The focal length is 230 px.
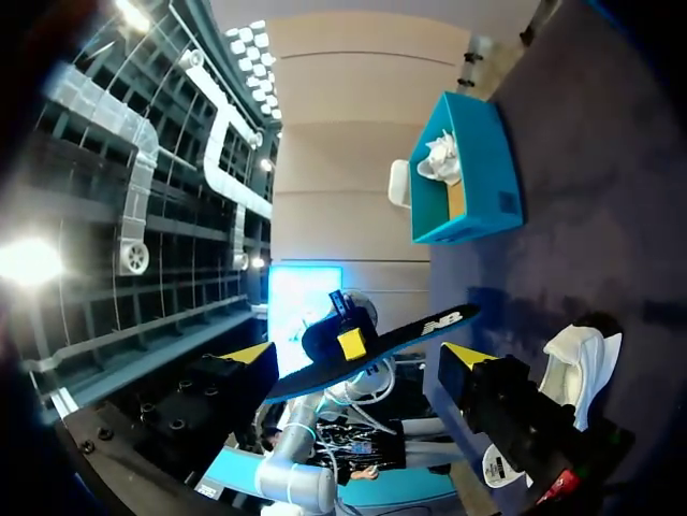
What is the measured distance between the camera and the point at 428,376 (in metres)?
0.865

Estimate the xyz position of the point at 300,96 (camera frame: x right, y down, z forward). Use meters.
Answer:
(-0.566, -1.613, 1.680)

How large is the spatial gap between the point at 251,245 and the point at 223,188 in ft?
6.727

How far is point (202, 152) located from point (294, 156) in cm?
292.9

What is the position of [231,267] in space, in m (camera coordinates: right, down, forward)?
(-3.168, 0.071, 4.984)

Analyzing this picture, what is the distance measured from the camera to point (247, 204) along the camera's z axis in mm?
4919

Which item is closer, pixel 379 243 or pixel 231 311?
pixel 379 243

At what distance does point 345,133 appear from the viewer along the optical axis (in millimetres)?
2013

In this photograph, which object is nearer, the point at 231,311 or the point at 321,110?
the point at 321,110

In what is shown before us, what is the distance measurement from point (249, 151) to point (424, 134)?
19.828ft

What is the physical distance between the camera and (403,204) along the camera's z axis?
6.608 ft

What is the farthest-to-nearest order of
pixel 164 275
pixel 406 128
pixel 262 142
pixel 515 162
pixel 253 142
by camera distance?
pixel 262 142
pixel 253 142
pixel 164 275
pixel 406 128
pixel 515 162

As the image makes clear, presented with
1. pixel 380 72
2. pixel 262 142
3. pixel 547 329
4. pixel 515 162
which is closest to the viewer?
pixel 547 329

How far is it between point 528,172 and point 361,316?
0.409 metres

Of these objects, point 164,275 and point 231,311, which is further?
point 231,311

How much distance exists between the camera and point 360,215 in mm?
2068

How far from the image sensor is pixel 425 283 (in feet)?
7.001

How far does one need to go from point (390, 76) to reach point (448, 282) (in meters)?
1.940

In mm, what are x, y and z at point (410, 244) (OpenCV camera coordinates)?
(490, -187, 2104)

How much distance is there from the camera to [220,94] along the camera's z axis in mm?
2815

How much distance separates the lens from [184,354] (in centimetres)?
322.6

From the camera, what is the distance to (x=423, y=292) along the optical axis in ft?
7.004

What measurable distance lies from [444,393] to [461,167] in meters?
0.729
